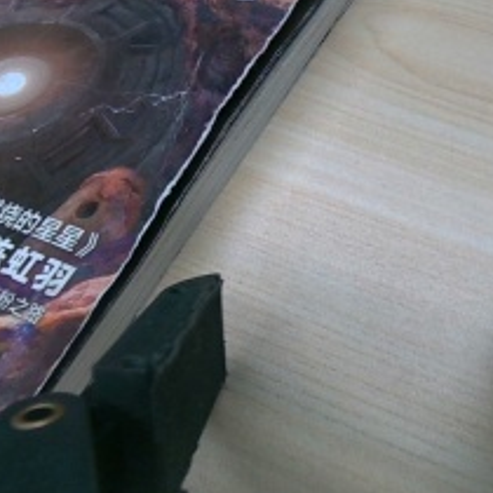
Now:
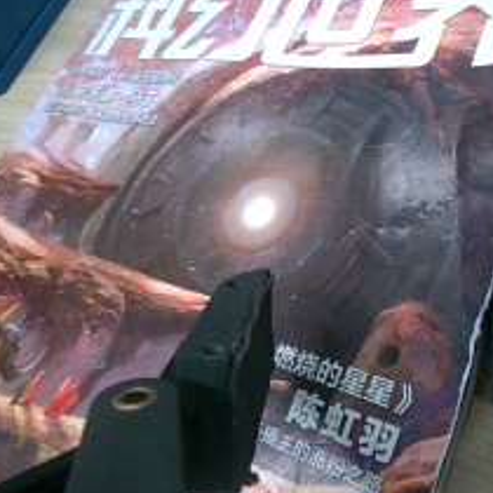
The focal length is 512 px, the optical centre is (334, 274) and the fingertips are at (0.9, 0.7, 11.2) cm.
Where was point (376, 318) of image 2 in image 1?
[87, 179]
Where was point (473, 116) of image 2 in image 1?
[224, 34]
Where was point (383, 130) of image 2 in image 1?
[148, 34]
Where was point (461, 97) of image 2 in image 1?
[220, 19]
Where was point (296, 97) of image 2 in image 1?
out of view
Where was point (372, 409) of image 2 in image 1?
[56, 252]
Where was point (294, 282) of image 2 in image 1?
[22, 146]
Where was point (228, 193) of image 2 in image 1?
out of view
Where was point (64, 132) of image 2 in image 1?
out of view
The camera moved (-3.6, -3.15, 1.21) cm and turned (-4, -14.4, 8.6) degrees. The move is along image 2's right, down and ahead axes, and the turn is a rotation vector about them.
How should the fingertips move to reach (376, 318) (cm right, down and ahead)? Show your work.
Same point in image 1: (87, 179)
Lens distortion: small
With the camera's turn undone = (87, 179) rotated by (4, 14.4, -8.6) degrees = (216, 177)
Disparity in x = 216 − 376 = -160 px
Pixels from centre = 216 − 334 = -118 px
Depth = (focal length × move right − pixels from centre × move ahead) / disparity = (512 × (-3.6) − (-118) × 1.21) / (-160) = (-1843.2 − (-142.78)) / (-160) = -1700.42 / (-160) = 10.6 cm
Right of the camera = (x − centre x) × depth / focal length = (376 − 334) × 10.6 / 512 = 0.9 cm
Down from the camera = (y − centre y) × depth / focal length = (318 − 274) × 10.6 / 512 = 0.9 cm
Offset = (right, down, depth) − fingertips = (0.9, 0.9, 10.6) − (0.9, 0.7, 11.2) = (0.0, 0.2, -0.6) cm
If I closed now, would that point be between the fingertips? yes
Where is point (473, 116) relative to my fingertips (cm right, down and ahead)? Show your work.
Same point in image 1: (224, 34)
Lens distortion: small
With the camera's turn undone = (224, 34) rotated by (4, 14.4, -8.6) degrees = (315, 7)
Disparity in x = 315 − 473 = -158 px
Pixels from centre = 315 − 334 = -19 px
Depth = (focal length × move right − pixels from centre × move ahead) / disparity = (512 × (-3.6) − (-19) × 1.21) / (-158) = (-1843.2 − (-22.99)) / (-158) = -1820.21 / (-158) = 11.5 cm
Right of the camera = (x − centre x) × depth / focal length = (473 − 334) × 11.5 / 512 = 3.1 cm
Down from the camera = (y − centre y) × depth / focal length = (116 − 274) × 11.5 / 512 = -3.5 cm
Offset = (right, down, depth) − fingertips = (3.1, -3.5, 11.5) − (0.9, 0.7, 11.2) = (2.2, -4.2, 0.3) cm
If I closed now, would that point be between the fingertips? no
